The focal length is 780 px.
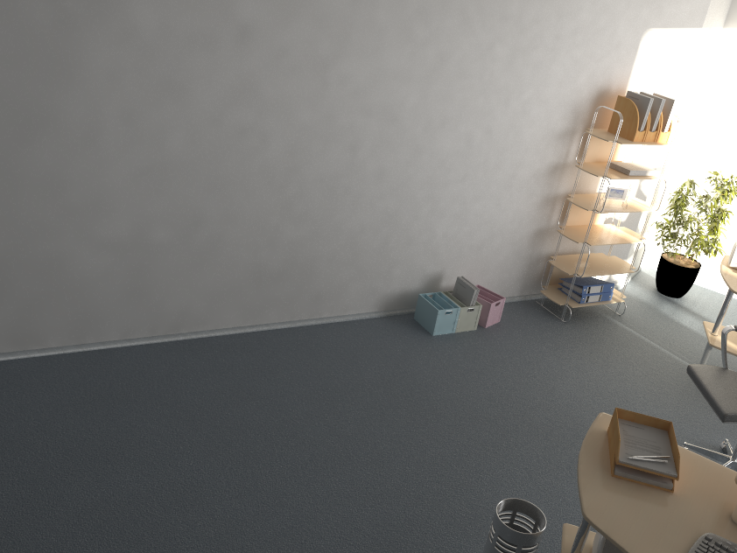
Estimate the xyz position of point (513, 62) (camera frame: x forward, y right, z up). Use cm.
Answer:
(496, 93, 137)

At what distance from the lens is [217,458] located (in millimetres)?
3722

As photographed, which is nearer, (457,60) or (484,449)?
(484,449)

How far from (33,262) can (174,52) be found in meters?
1.30

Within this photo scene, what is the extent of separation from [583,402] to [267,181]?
2.33 metres

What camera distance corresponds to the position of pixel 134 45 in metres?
3.81

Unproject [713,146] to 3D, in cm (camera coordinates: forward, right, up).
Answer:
(656, 294, 111)

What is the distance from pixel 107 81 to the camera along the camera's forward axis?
3.83 metres

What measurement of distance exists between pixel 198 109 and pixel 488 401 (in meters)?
2.33

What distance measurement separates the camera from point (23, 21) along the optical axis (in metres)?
3.54

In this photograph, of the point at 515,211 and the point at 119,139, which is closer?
the point at 119,139

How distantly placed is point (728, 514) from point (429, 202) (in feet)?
9.43

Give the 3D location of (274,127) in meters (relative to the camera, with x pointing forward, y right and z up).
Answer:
(4.36, -0.53, 0.84)

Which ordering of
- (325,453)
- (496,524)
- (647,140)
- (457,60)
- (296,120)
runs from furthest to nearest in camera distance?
(647,140), (457,60), (296,120), (325,453), (496,524)

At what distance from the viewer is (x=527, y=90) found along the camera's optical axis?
512 centimetres

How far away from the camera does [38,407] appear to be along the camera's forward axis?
12.6 feet

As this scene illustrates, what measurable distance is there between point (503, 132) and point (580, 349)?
5.22ft

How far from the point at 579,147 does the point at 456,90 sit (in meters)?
1.24

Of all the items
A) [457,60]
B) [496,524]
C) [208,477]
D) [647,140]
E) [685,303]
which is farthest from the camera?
[685,303]

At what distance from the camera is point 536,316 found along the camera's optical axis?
18.9 ft

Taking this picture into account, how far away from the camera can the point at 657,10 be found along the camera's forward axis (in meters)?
5.36

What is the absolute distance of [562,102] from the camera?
17.4ft
